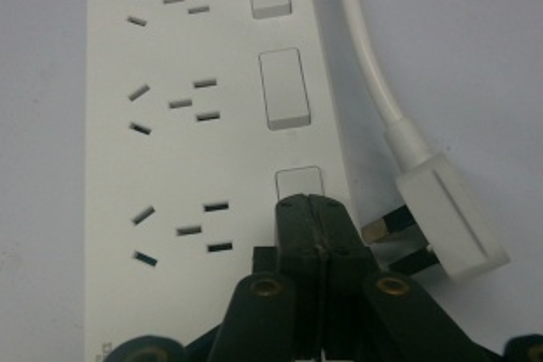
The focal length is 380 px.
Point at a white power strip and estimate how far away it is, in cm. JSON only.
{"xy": [213, 139], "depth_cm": 12.4}
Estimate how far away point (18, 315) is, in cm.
13.8
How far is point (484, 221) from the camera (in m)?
0.099
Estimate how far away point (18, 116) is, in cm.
16.2
